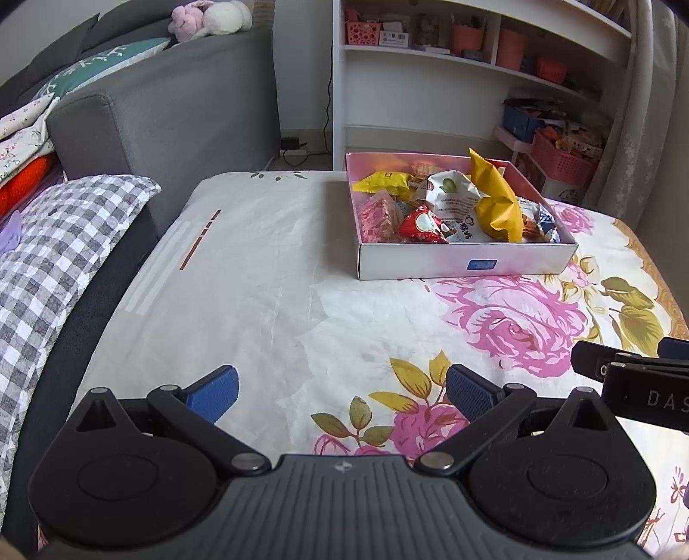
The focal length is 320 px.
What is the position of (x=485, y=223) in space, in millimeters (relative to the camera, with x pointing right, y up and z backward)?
(143, 69, -294)

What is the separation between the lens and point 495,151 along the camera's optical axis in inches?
45.31

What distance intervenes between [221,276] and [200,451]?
271 millimetres

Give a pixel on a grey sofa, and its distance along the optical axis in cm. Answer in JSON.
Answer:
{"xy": [172, 116], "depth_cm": 44.6}

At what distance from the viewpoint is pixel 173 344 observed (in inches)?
10.29

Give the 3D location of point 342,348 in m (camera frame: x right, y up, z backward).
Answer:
(0.001, -0.046, -0.263)

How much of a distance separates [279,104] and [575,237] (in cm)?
107.4

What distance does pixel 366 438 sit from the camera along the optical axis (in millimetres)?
212

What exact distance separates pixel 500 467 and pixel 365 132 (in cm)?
130.4

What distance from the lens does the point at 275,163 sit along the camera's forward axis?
108.5cm

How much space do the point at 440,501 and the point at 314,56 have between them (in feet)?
3.98

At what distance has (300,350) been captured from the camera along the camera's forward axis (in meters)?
0.26

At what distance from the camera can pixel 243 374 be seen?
24.5cm

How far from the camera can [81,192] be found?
31.5cm

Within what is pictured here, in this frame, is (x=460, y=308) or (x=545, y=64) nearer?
(x=460, y=308)

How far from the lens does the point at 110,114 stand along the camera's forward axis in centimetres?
31.2

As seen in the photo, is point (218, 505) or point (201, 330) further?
point (201, 330)

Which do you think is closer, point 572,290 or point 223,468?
point 223,468
